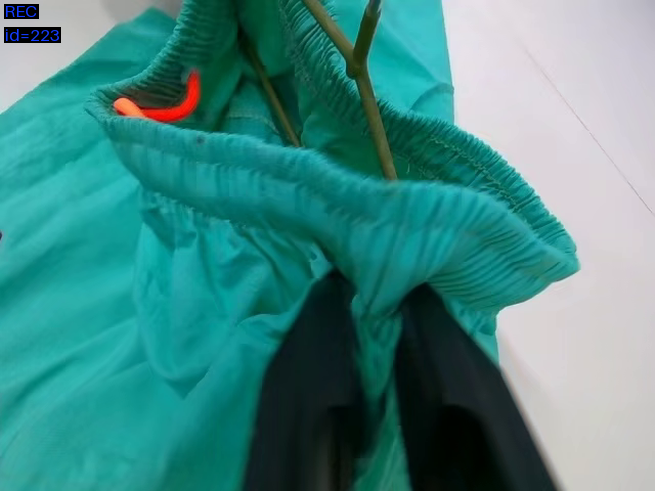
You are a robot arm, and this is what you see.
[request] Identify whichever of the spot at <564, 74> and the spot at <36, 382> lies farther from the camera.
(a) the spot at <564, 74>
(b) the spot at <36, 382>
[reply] (a) the spot at <564, 74>
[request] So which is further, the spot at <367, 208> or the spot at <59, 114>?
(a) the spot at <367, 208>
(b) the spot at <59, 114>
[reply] (b) the spot at <59, 114>
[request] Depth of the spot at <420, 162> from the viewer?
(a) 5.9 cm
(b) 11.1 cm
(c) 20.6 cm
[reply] (b) 11.1 cm
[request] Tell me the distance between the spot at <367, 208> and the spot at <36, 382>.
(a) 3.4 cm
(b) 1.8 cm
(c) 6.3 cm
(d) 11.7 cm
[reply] (d) 11.7 cm
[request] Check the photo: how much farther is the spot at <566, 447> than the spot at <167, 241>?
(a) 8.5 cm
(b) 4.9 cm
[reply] (a) 8.5 cm
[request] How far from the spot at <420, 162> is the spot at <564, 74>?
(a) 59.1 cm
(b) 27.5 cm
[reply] (b) 27.5 cm
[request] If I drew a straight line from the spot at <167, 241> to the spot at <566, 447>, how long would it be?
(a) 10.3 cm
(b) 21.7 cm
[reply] (b) 21.7 cm
